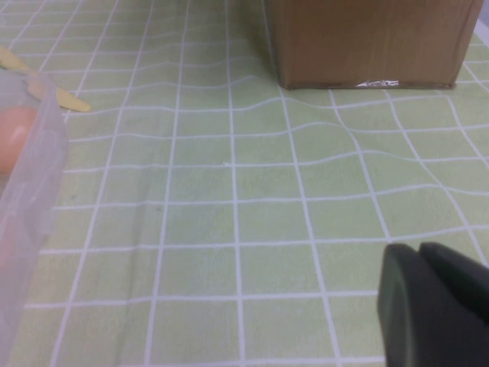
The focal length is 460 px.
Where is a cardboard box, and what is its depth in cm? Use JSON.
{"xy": [367, 39], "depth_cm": 39.9}
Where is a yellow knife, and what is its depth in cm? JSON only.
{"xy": [70, 101], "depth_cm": 42.5}
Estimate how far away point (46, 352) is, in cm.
24.6
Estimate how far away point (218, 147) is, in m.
0.372
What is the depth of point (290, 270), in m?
0.277
